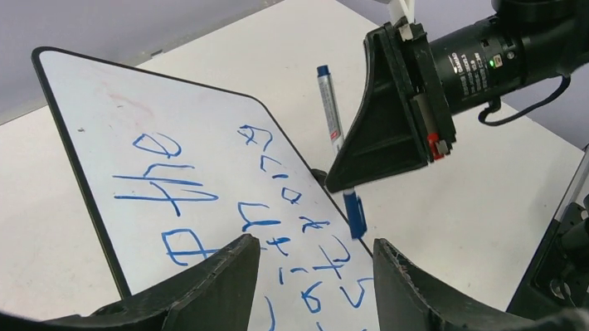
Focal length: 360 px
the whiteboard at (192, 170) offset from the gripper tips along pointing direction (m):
0.171
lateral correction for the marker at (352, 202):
right
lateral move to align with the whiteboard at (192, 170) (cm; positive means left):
+13.2
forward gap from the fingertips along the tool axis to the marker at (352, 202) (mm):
120
